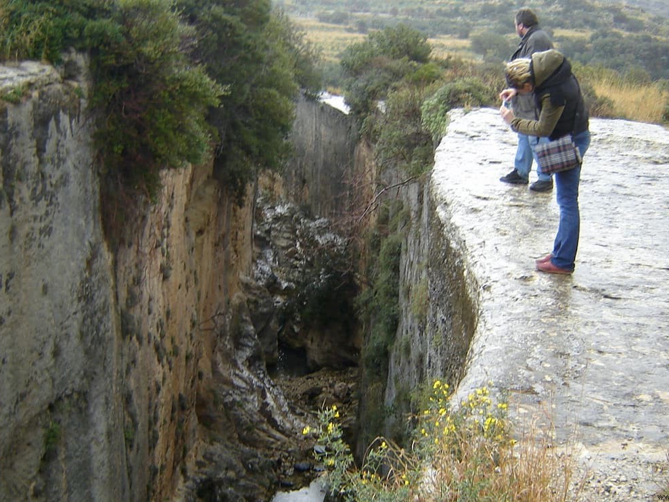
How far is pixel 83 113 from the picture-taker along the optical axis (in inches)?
319

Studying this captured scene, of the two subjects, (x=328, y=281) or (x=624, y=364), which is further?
(x=328, y=281)

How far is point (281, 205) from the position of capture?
21.8 meters

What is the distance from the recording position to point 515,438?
3580 millimetres

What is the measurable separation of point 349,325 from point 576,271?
44.8 ft

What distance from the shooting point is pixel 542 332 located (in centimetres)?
461

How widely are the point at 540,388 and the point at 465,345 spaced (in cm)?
141

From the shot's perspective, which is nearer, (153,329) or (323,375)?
(153,329)

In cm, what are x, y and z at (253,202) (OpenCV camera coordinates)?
(-188, -112, 1766)

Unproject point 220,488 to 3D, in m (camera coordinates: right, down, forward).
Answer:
(-1.77, 3.70, 11.85)

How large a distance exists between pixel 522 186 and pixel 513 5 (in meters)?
58.3

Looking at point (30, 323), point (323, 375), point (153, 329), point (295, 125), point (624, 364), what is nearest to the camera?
point (624, 364)

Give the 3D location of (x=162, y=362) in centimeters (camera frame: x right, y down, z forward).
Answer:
(-239, 155, 1054)

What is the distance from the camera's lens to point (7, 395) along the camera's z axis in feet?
23.4

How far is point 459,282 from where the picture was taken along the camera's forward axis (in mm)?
6027

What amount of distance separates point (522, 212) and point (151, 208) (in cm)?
507

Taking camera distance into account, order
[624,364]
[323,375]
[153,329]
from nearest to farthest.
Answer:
[624,364]
[153,329]
[323,375]

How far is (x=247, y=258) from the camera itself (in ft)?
56.8

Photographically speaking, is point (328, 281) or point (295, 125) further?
point (295, 125)

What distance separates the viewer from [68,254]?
789 centimetres

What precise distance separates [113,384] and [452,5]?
58.9m

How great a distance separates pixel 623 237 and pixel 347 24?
53546 millimetres

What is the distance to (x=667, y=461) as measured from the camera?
3.41m
